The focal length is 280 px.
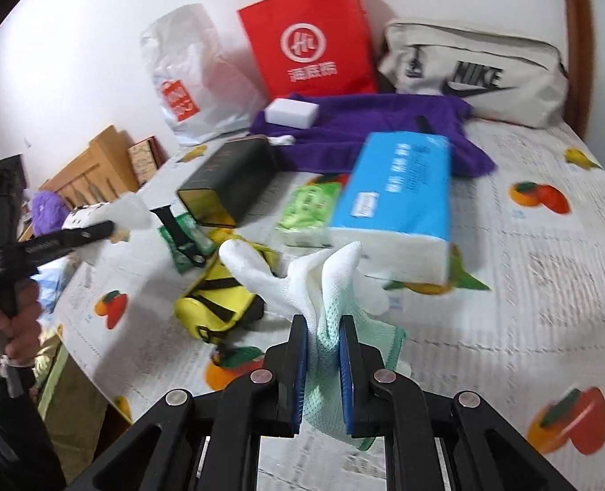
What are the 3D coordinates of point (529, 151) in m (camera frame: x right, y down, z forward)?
(0.321, -0.140, 0.277)

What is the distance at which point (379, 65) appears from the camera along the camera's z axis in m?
0.443

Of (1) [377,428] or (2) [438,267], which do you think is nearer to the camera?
(1) [377,428]

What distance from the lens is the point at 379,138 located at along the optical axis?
26.7cm

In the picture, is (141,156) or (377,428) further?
(141,156)

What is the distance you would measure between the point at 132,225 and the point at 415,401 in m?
0.320

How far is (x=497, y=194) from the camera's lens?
24.0 cm

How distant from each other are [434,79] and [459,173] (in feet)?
0.739

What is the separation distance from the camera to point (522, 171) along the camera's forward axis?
25.4 cm

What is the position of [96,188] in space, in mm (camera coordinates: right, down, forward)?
(-1041, -290, 1075)

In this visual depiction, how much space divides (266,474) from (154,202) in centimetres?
47.8

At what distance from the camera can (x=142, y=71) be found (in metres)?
0.651

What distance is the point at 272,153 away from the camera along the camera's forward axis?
1.193 ft

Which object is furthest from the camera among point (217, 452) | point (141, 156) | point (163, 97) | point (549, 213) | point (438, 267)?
point (141, 156)

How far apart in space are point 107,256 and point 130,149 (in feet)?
2.327

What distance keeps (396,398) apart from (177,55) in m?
0.625

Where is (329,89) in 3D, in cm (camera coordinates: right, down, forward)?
(5.0, -31.3, 48.5)

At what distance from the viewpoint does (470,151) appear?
263 mm

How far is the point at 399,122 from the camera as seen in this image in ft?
1.297

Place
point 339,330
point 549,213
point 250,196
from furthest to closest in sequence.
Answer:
1. point 250,196
2. point 549,213
3. point 339,330

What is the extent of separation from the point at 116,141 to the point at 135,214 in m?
0.858

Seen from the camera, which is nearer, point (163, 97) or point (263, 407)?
point (263, 407)

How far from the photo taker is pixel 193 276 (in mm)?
286
